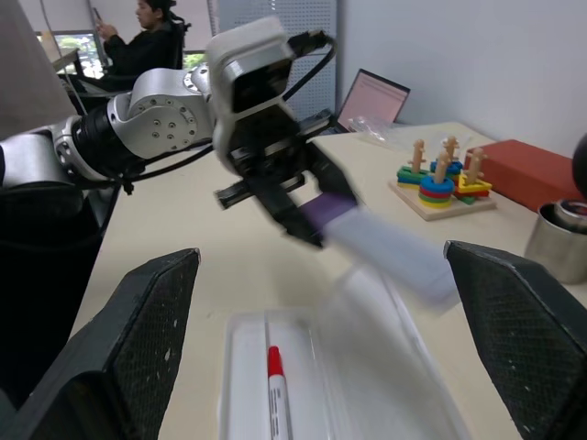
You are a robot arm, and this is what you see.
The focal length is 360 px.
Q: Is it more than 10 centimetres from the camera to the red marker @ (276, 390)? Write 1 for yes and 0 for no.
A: 1
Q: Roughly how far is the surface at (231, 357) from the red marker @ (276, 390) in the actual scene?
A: ~5.5 centimetres
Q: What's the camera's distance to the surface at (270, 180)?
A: ~24.8 centimetres
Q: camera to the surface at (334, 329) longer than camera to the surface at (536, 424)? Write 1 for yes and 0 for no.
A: 1
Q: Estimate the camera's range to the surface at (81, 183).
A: ~32.6 centimetres
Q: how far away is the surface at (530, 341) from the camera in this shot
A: ~6.7 centimetres
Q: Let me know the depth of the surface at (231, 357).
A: ~33.3 centimetres
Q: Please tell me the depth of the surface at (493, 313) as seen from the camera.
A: ~7.8 centimetres
